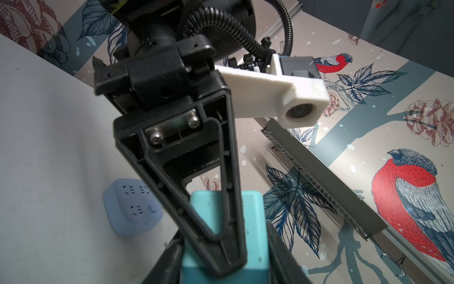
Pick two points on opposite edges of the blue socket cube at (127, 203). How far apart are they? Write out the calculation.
Actual size: about 10.5 cm
Edges: (112, 183), (147, 231)
Size in the image = sqrt((147 - 112)^2 + (231 - 183)^2) = 59 px
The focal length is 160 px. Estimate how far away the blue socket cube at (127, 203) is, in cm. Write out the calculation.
Distance from the camera = focal length * actual size / size in the image = 160 * 10.5 / 59 = 28.5 cm
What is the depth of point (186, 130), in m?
0.089
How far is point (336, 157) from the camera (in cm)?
60.3
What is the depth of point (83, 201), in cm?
25.6
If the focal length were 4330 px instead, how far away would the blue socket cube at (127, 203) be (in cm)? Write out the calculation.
Distance from the camera = focal length * actual size / size in the image = 4330 * 10.5 / 59 = 770.6 cm
